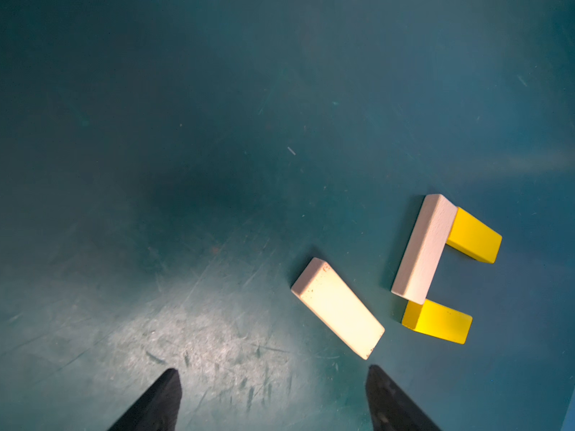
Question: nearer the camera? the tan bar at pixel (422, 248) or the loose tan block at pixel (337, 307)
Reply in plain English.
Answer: Of the tan bar at pixel (422, 248) and the loose tan block at pixel (337, 307), the shallower in depth is the loose tan block.

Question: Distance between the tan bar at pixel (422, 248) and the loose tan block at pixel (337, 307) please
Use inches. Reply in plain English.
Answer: The estimated distance from the loose tan block at pixel (337, 307) to the tan bar at pixel (422, 248) is 4 in.

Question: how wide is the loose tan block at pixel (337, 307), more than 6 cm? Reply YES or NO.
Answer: NO

